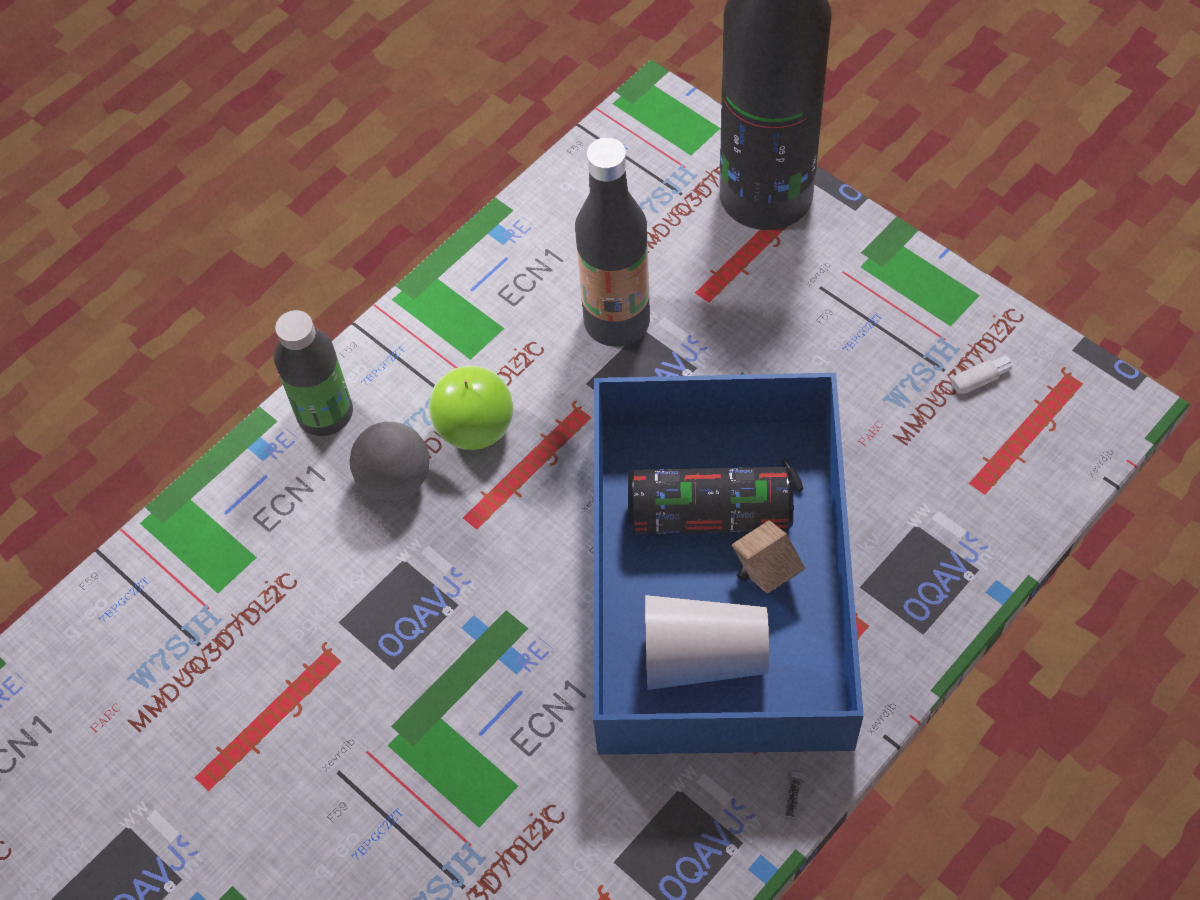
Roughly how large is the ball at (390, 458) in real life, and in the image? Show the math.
Actual size ≈ 6.4 cm
Opposite edges: (361, 488), (416, 433)
Size in pixels = sqrt((416 - 361)^2 + (488 - 433)^2) = 78 px
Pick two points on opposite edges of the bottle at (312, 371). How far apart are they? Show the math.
Actual size ≈ 5.0 cm
Opposite edges: (282, 383), (338, 362)
Size in pixels = sqrt((338 - 282)^2 + (383 - 362)^2) = 60 px
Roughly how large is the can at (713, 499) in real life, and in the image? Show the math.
Actual size ≈ 13.3 cm
Opposite edges: (628, 502), (793, 498)
Size in pixels = sqrt((793 - 628)^2 + (502 - 498)^2) = 165 px
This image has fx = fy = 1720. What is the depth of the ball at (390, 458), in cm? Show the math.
Distance from the camera = focal length * actual size / size in pixels = 1720 * 6.4 / 78 = 141.1 cm
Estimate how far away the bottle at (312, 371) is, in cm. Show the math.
Distance from the camera = focal length * actual size / size in pixels = 1720 * 5.0 / 60 = 143.3 cm
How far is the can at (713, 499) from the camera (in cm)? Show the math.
Distance from the camera = focal length * actual size / size in pixels = 1720 * 13.3 / 165 = 138.6 cm
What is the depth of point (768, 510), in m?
1.386
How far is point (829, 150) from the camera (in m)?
2.823
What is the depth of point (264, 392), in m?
2.637
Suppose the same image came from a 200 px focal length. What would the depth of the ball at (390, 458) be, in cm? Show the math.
Distance from the camera = focal length * actual size / size in pixels = 200 * 6.4 / 78 = 16.4 cm
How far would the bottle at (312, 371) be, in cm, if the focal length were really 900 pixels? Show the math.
Distance from the camera = focal length * actual size / size in pixels = 900 * 5.0 / 60 = 75.0 cm
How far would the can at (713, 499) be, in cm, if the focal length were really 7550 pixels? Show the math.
Distance from the camera = focal length * actual size / size in pixels = 7550 * 13.3 / 165 = 608.6 cm
